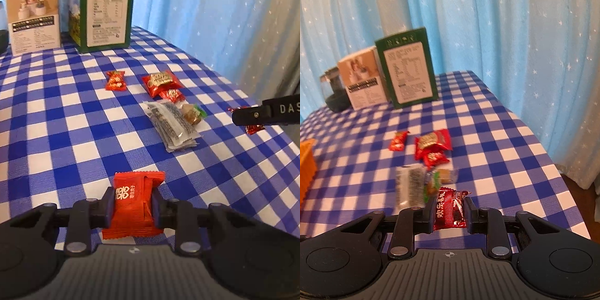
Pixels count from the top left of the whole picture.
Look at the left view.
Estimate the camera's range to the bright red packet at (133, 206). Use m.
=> 0.134 metres
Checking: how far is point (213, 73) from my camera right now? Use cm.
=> 41.0 centimetres
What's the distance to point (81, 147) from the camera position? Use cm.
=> 21.8 centimetres
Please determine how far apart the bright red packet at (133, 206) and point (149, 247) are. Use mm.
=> 74 millimetres
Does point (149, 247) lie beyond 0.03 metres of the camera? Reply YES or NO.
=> YES
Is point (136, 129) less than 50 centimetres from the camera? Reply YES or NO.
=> YES
